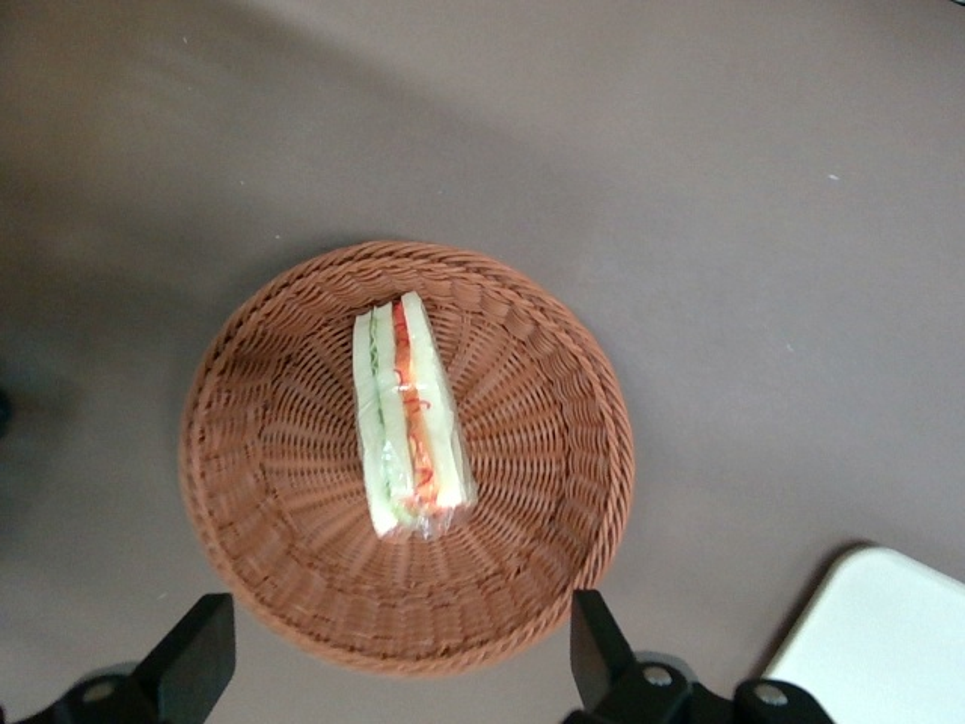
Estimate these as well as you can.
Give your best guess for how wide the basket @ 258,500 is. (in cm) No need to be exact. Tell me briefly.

The real width of the basket @ 258,500 is roughly 29 cm.

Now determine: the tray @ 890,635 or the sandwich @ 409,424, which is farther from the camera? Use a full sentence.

Of the tray @ 890,635 and the sandwich @ 409,424, the more remote from the camera is the tray.

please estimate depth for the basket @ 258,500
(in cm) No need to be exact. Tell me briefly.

The basket @ 258,500 is at a depth of 41 cm.

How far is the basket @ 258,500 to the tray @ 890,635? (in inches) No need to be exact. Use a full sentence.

The distance separating the basket @ 258,500 and the tray @ 890,635 is roughly 19 in.

